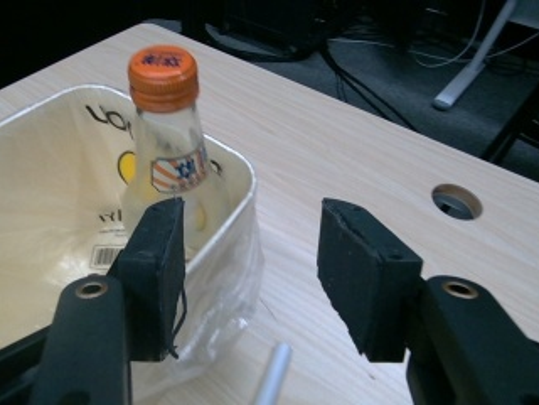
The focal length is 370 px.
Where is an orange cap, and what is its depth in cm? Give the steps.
Location: (162, 64)
Edges: (130, 79), (197, 79)
Apparent span = 197 - 130 = 67 px
Actual span ≈ 2.6 cm
Distance from the camera = focal length × actual span / apparent span = 370 × 2.6 / 67 = 14.4 cm
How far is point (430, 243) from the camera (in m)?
0.34
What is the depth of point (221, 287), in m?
0.21
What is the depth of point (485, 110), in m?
1.48
